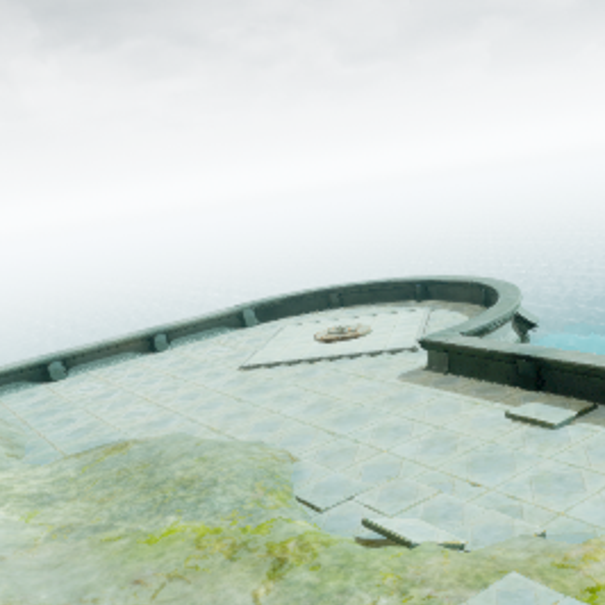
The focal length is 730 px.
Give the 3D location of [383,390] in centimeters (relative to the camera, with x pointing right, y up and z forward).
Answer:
(212, -233, 1827)

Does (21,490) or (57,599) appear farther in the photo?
(21,490)

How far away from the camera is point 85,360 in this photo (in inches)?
1046

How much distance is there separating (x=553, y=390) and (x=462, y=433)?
9.13 ft

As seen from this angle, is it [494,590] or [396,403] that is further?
[396,403]

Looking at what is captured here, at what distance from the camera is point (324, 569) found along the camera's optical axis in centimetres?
923

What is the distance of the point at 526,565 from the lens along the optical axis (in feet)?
27.4

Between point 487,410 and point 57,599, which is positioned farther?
point 487,410

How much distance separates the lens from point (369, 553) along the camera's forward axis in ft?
31.1

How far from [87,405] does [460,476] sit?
1306 cm

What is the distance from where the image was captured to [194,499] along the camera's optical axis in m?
12.4

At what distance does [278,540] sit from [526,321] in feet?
44.1

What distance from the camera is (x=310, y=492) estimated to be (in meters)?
12.6

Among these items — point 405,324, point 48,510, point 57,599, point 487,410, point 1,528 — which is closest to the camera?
point 57,599

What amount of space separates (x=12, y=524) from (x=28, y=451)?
6503mm

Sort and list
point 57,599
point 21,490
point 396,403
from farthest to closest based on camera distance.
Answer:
point 396,403, point 21,490, point 57,599

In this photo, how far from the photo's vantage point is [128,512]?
40.5 ft

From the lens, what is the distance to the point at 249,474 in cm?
1326

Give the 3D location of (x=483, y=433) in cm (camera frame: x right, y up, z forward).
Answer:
(369, -271, 1420)

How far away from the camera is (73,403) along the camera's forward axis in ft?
73.9

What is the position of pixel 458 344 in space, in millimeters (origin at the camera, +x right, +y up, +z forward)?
(3990, -1153, 17999)

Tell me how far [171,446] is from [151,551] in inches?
195

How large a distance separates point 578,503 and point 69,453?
39.9 ft
